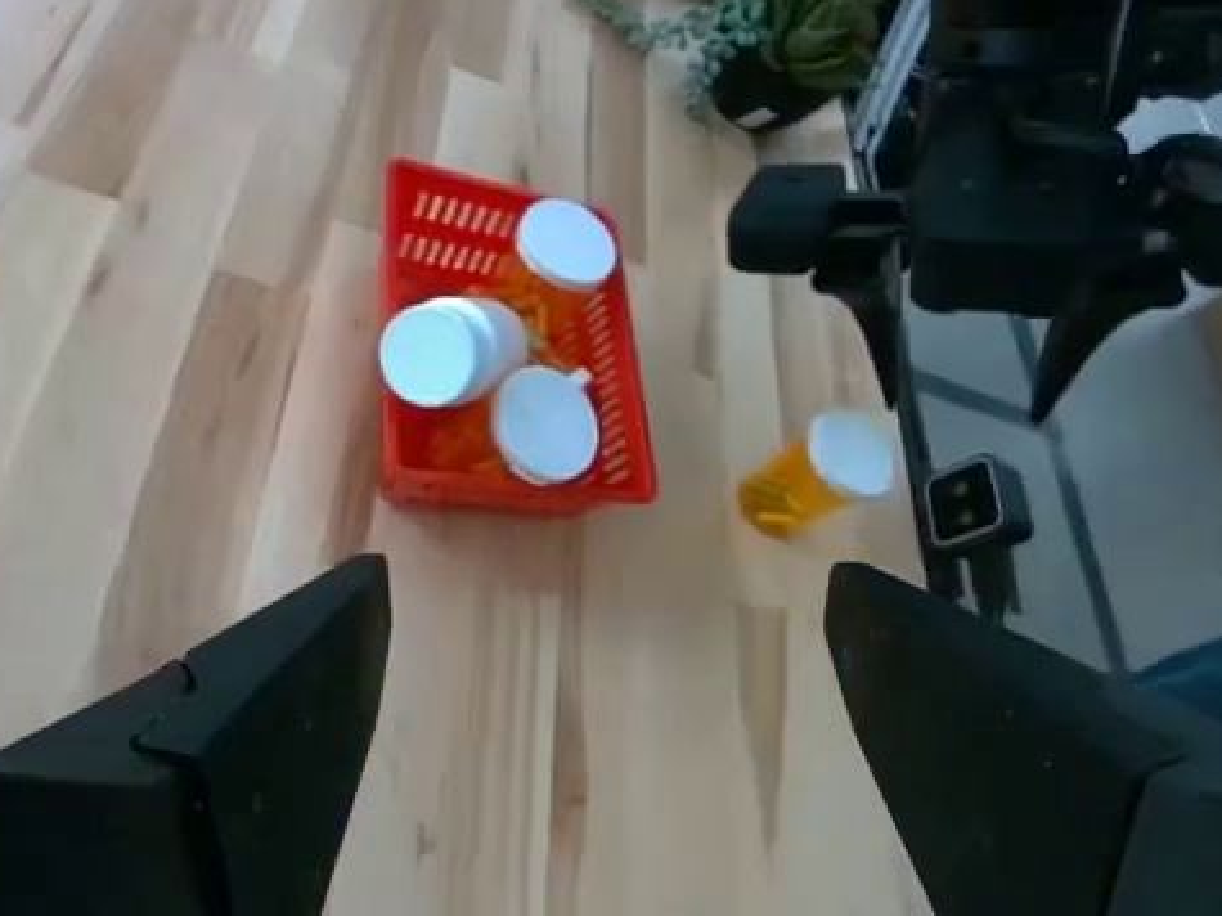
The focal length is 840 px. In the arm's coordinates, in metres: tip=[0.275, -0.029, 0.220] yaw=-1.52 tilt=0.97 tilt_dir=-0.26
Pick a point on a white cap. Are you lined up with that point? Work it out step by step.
White cap: pixel (567, 243)
Spot straight below the gripper: (313, 831)
Error right in the picture: about 0.062 m
Error up in the picture: about 0.230 m
Picture right, in the arm's axes = (cos(yaw), sin(yaw)) = (cos(-1.52), sin(-1.52)) = (0.051, -0.999)
Picture up, in the arm's axes = (-sin(yaw), cos(yaw)) = (0.999, 0.051)
Move = error right * picture right + error up * picture up = 0.062 * (0.051, -0.999) + 0.230 * (0.999, 0.051) = (0.233, -0.050) m
New position = tip + move = (0.275, -0.029) + (0.233, -0.050) = (0.508, -0.079) m
Length of the move = sqrt(0.233^2 + (-0.050)^2) = 0.238 m
Lined up (within 0.02 m)? 0.238 >= 0.02, so no
